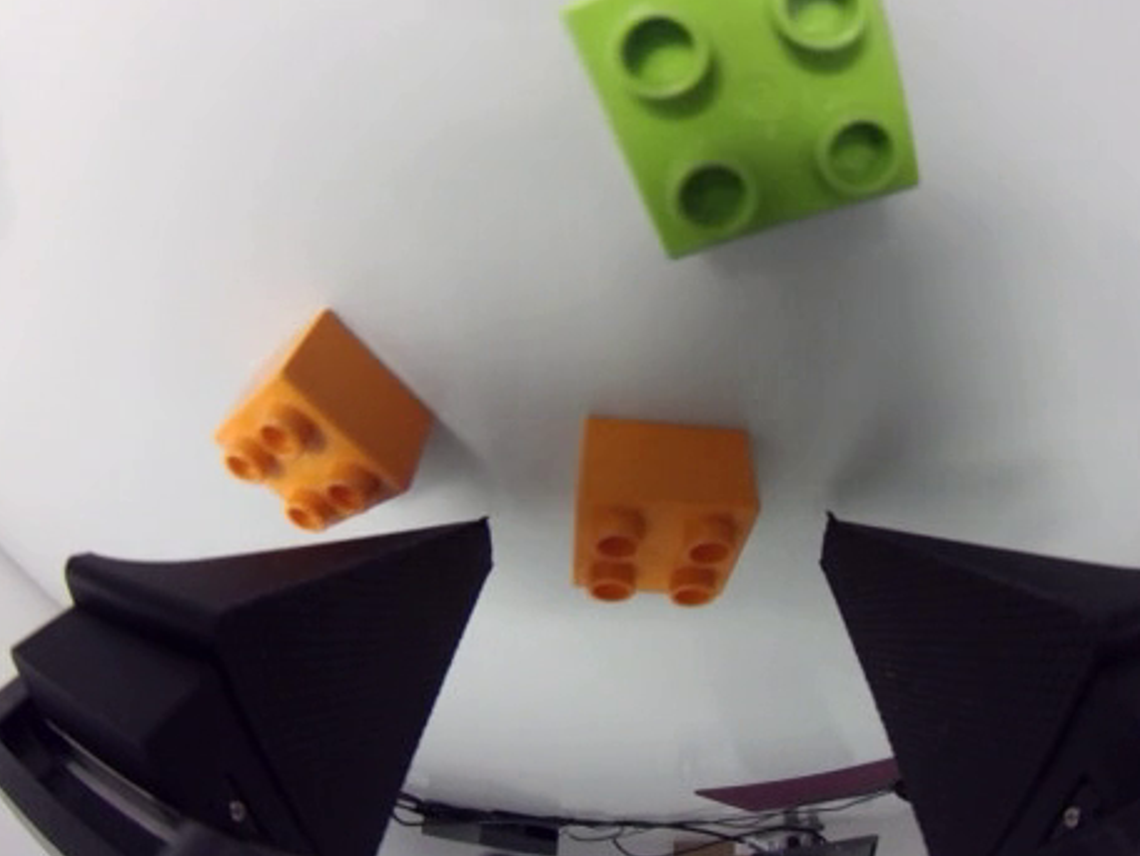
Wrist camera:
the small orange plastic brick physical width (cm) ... 3
